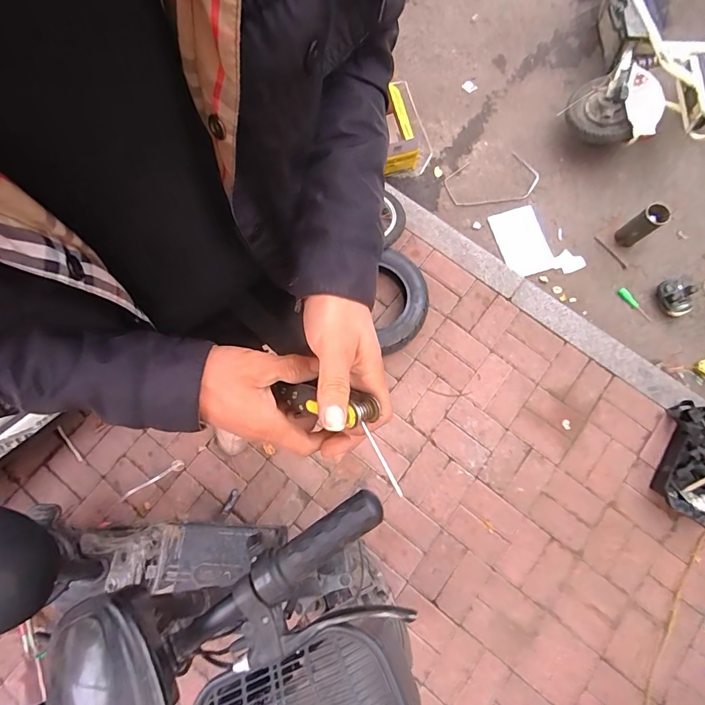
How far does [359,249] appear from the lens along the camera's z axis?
1.040 ft

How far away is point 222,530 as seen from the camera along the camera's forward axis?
1.06 m

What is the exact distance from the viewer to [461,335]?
1445mm

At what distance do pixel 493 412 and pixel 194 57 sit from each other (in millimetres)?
1359

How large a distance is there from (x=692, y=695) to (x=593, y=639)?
28.9 cm

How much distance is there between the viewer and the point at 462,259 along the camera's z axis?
1489 mm

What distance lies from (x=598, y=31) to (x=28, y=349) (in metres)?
2.37

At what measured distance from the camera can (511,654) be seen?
47.69 inches

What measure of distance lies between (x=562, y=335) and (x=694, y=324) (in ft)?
1.83

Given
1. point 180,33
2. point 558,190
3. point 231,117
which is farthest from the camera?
point 558,190

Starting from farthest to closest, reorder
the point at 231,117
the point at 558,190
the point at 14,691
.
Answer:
the point at 558,190 → the point at 14,691 → the point at 231,117

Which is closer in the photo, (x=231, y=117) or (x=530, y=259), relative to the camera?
(x=231, y=117)

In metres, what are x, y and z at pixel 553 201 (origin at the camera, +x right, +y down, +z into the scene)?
(0.837, -0.634, 1.639)

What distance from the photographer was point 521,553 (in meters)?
1.27

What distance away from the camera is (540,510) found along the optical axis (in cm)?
129.7

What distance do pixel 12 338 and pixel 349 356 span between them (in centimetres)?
25.7

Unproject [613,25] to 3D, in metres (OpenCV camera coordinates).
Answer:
(1.034, -1.302, 1.542)

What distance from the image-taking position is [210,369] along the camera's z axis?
1.038ft

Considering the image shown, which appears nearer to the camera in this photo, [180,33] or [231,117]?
[180,33]

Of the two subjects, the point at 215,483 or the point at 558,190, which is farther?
the point at 558,190

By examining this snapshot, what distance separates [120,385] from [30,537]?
26.31 inches

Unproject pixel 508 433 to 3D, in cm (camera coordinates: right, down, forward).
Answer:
(53.2, 27.3, 136.2)

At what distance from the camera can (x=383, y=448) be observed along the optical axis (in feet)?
4.45
